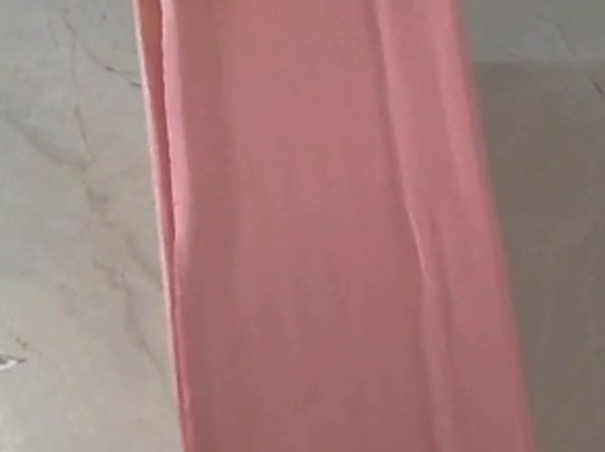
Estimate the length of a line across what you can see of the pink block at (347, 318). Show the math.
True size ≈ 4.0 cm
Opposite edges: (174, 345), (508, 294)
Size in pixels = √((508 − 174)² + (345 − 294)²) = 338 px
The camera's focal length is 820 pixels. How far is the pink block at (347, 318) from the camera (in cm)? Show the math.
Distance from the camera = focal length × true size / size in pixels = 820 × 4.0 / 338 = 9.7 cm
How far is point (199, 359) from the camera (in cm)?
9.7
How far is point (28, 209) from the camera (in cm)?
21.1
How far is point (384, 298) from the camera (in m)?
0.099
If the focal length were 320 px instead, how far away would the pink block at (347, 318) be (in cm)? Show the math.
Distance from the camera = focal length × true size / size in pixels = 320 × 4.0 / 338 = 3.8 cm
